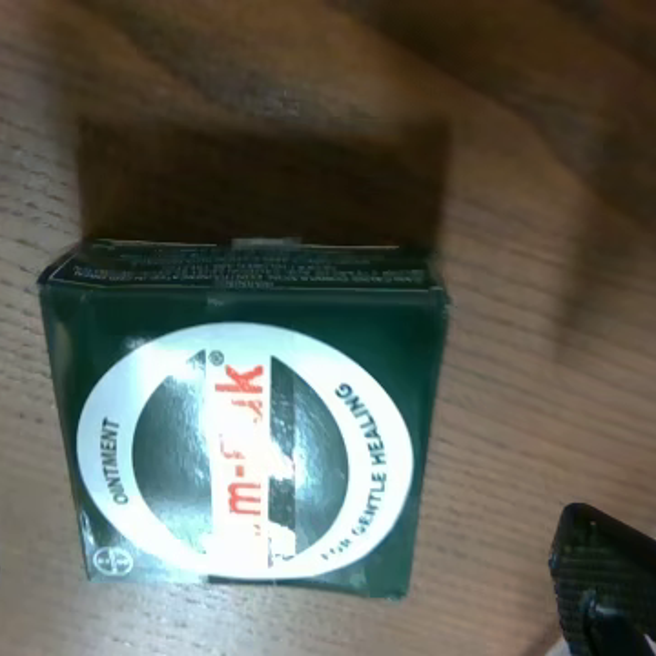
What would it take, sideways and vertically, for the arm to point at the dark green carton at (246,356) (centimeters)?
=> left: 0.1 centimeters, up: 3.0 centimeters
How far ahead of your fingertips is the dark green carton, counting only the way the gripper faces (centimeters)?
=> 0.6 centimeters
